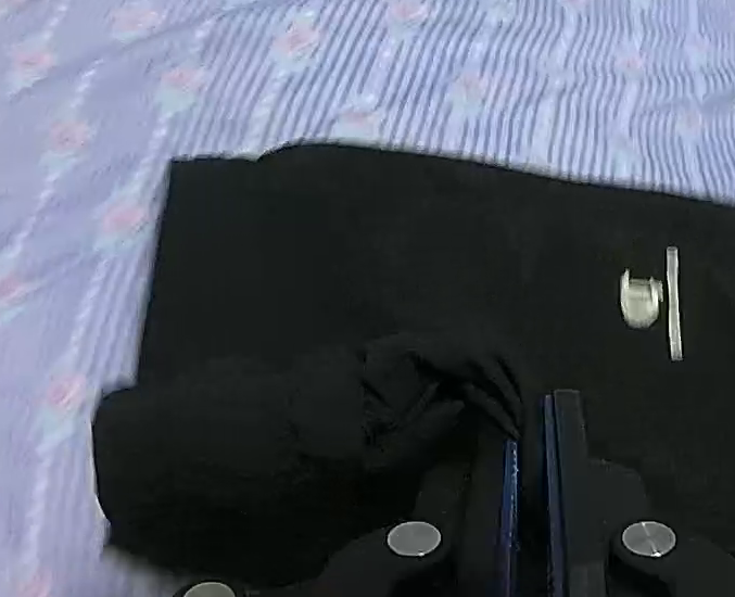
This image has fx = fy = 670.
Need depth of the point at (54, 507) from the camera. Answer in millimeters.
252 millimeters

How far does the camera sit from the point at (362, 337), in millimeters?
279 millimeters

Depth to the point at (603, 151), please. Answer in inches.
14.2 inches

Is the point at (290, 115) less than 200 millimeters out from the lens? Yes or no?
no

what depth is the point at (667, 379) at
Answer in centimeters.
30.5 centimeters

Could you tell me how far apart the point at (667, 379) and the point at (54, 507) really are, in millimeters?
291 millimeters

